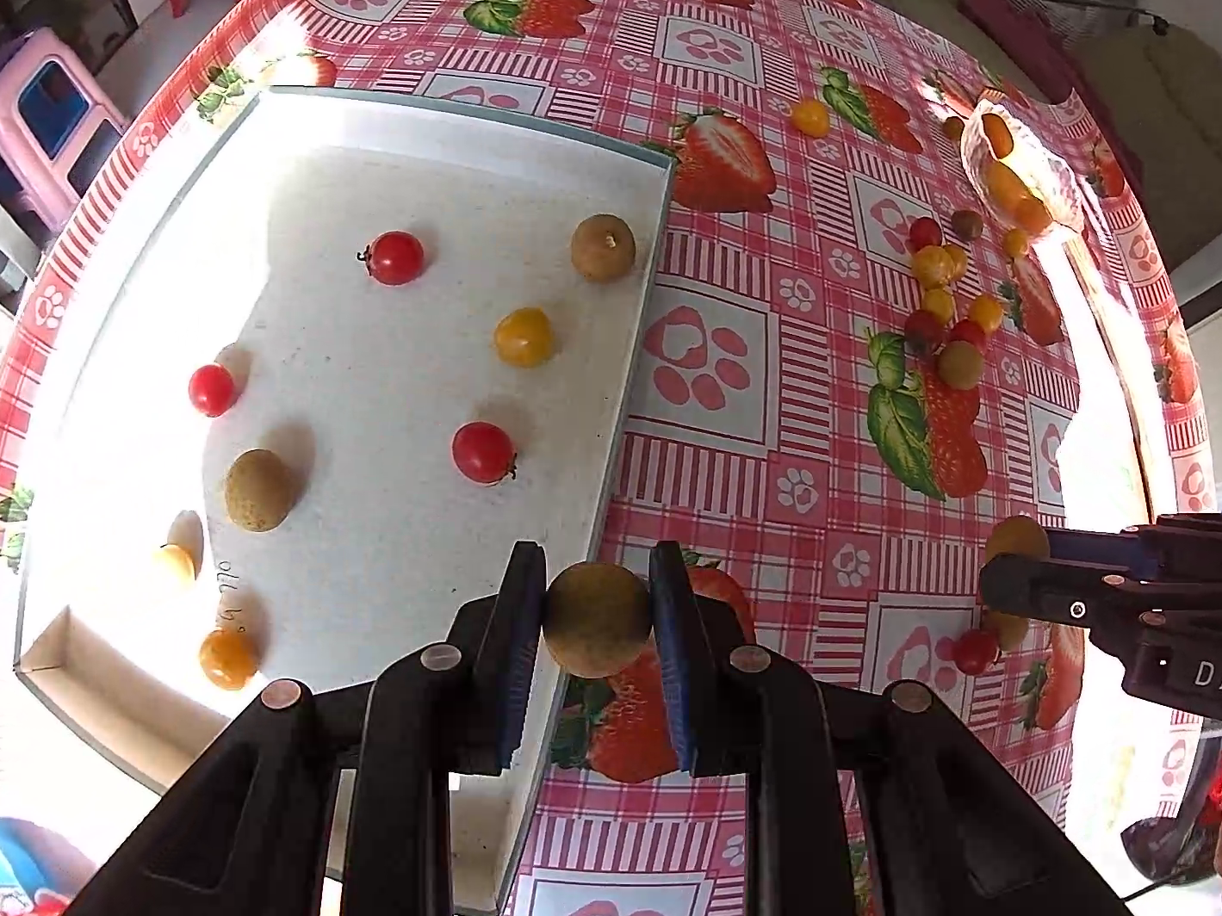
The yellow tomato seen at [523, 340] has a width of 2 cm.
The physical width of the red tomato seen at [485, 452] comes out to 2 cm.
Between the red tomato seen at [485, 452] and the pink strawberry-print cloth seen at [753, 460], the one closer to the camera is the red tomato.
